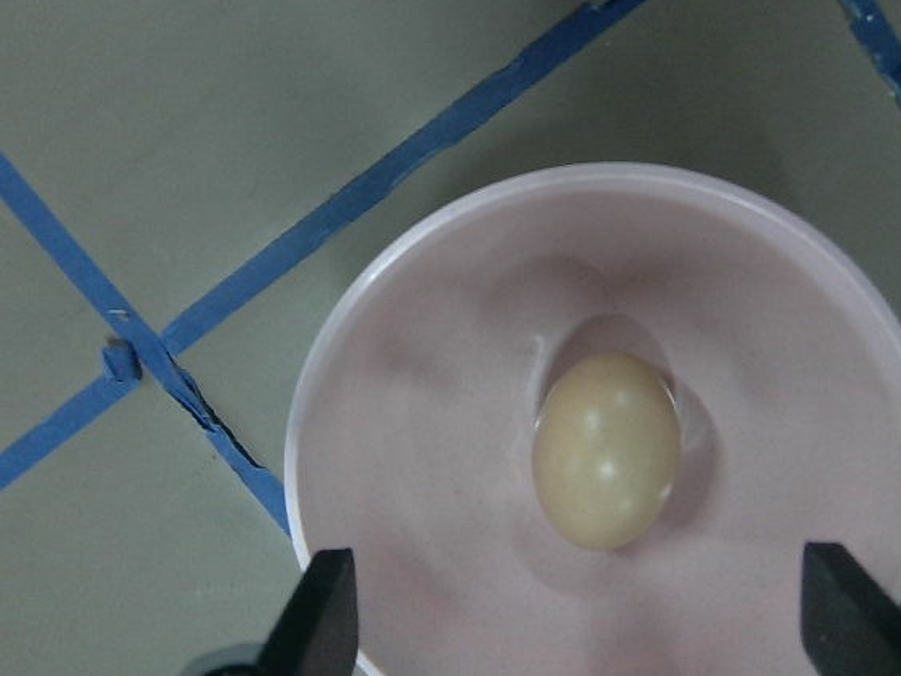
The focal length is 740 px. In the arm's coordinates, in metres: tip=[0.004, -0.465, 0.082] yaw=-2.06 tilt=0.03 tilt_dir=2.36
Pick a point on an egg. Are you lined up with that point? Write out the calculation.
Egg: at (609, 435)
Going straight down, the gripper lands at: (562, 478)
Offset right in the picture ≈ 0.014 m
Offset up in the picture ≈ 0.013 m
Picture right, in the arm's axes = (cos(yaw), sin(yaw)) = (cos(-2.06), sin(-2.06)) = (-0.470, -0.883)
Picture up, in the arm's axes = (-sin(yaw), cos(yaw)) = (0.883, -0.470)
Move = offset right × picture right + offset up × picture up = 0.014 × (-0.470, -0.883) + 0.013 × (0.883, -0.470) = (0.005, -0.018) m
Goal = tip + move = (0.004, -0.465) + (0.005, -0.018) = (0.009, -0.483) m
Length of the move = √(0.005² + (-0.018)²) = 0.019 m
Lined up (within 0.02 m)? 0.019 < 0.02, so yes
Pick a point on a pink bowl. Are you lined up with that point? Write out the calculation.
Pink bowl: at (673, 267)
Going straight down, the gripper lands at: (562, 478)
Offset right in the picture ≈ 0.033 m
Offset up in the picture ≈ 0.059 m
Picture right, in the arm's axes = (cos(yaw), sin(yaw)) = (cos(-2.06), sin(-2.06)) = (-0.470, -0.883)
Picture up, in the arm's axes = (-sin(yaw), cos(yaw)) = (0.883, -0.470)
Move = offset right × picture right + offset up × picture up = 0.033 × (-0.470, -0.883) + 0.059 × (0.883, -0.470) = (0.037, -0.057) m
Goal = tip + move = (0.004, -0.465) + (0.037, -0.057) = (0.041, -0.522) m
Length of the move = √(0.037² + (-0.057)²) = 0.068 m
Lined up (within 0.02 m)? 0.068 ≥ 0.02, so no
